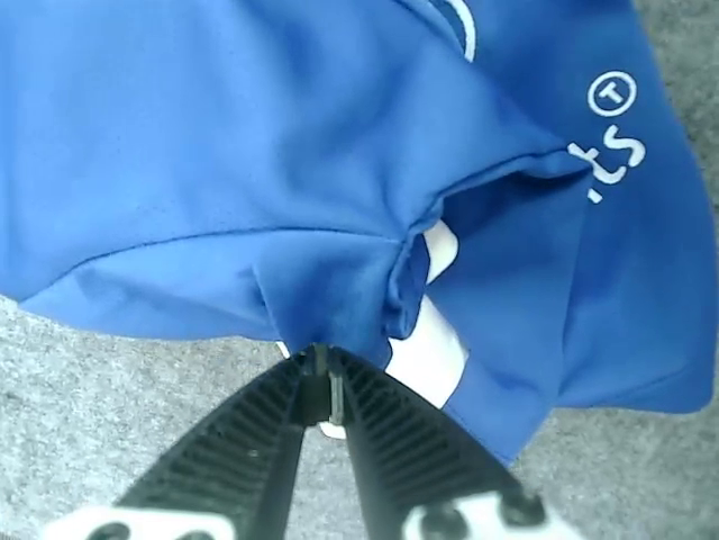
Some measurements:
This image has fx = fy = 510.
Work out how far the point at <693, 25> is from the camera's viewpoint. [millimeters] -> 170 millimeters
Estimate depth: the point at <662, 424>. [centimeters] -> 21.3 centimeters
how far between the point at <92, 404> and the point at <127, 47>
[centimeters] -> 18.0 centimeters
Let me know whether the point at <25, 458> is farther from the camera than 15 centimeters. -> Yes
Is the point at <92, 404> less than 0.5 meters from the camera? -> Yes
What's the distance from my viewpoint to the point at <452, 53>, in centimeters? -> 12.1 centimeters
